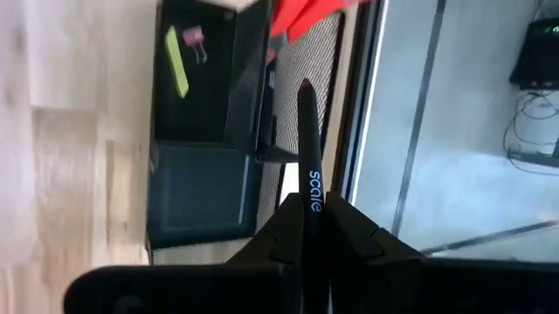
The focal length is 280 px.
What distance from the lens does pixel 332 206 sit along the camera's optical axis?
91mm

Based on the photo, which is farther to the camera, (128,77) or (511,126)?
(511,126)

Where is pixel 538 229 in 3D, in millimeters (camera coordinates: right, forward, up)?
(2594, 2880, -736)

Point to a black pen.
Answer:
(307, 148)

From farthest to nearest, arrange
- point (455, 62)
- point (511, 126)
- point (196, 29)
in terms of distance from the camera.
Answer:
point (511, 126)
point (455, 62)
point (196, 29)

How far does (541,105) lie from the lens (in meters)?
2.143

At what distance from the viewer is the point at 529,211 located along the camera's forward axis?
268.2 cm

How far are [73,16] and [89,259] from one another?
0.616 feet

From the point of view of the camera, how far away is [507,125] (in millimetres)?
2174

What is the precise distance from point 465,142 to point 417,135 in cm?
52.7

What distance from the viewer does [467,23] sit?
170.8 cm

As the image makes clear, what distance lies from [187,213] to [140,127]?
8.7cm

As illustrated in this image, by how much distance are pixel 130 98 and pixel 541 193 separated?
3547 mm

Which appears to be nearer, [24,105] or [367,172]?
[24,105]

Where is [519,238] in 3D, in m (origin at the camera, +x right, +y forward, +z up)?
(2.253, 2.705, -0.776)

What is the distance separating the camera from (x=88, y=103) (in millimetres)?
209

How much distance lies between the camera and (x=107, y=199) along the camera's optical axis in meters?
0.231

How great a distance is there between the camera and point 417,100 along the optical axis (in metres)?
1.655
